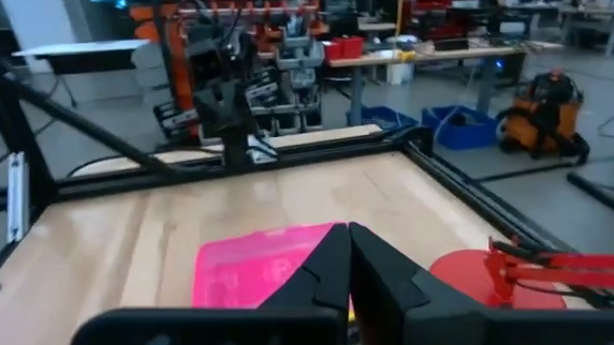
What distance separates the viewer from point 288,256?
0.48 m

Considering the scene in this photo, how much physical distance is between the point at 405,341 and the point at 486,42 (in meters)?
3.43

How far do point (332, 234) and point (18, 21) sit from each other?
558.1 centimetres

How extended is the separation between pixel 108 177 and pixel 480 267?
0.69 metres

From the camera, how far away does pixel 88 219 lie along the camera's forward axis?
60.7cm

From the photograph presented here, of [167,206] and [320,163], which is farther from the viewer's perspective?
[320,163]

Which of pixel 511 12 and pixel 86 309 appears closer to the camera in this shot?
pixel 86 309

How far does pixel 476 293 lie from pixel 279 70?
6.886ft

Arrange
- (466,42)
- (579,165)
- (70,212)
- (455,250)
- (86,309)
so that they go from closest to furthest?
(86,309) → (455,250) → (70,212) → (579,165) → (466,42)

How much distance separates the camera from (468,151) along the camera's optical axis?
270.5cm

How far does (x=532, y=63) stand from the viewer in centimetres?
370.3

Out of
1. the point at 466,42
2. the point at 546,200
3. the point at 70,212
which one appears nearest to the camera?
the point at 70,212

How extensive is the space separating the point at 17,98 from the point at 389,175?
0.67m

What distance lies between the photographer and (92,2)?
166.13 inches

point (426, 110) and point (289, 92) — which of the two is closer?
point (289, 92)

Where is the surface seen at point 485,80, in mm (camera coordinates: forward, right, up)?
(3067, 1596, 819)

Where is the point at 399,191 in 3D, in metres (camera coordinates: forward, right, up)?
(0.634, 0.171, -0.035)

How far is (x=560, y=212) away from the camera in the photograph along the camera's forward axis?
1.92 meters

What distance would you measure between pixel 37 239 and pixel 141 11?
2.31 m

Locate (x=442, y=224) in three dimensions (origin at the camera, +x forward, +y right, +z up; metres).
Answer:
(0.537, 0.213, -0.082)

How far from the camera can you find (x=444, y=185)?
2.103 feet

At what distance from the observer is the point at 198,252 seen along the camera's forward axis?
46.3 centimetres

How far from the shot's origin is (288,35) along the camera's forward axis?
2.17 meters
